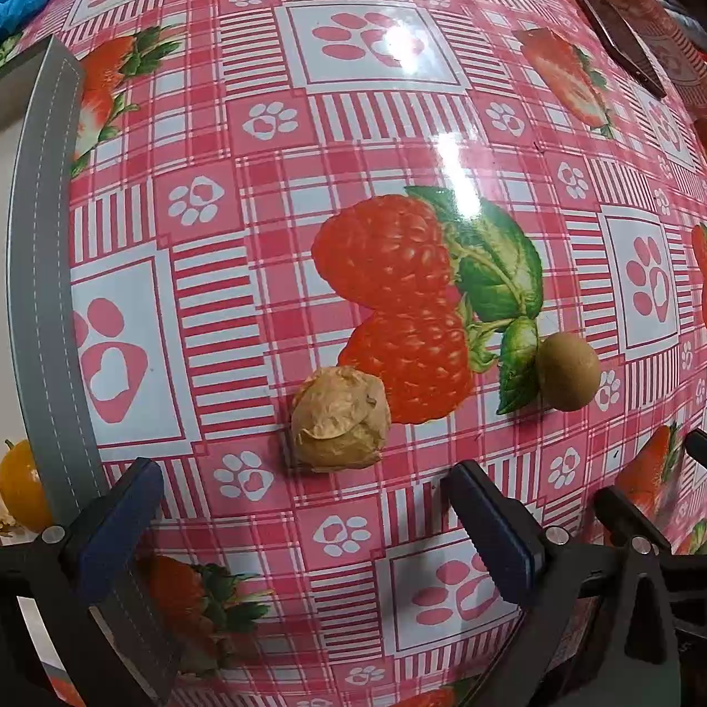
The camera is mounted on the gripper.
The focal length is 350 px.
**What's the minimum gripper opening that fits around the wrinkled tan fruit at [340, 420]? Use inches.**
1 in

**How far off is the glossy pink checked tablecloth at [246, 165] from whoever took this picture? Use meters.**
0.10 m

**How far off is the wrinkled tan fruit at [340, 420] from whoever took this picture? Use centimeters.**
9 cm

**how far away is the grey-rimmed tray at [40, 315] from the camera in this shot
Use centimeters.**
8 cm

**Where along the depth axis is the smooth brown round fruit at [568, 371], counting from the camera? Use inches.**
4 in

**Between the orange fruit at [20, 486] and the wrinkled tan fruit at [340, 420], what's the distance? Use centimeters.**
11 cm

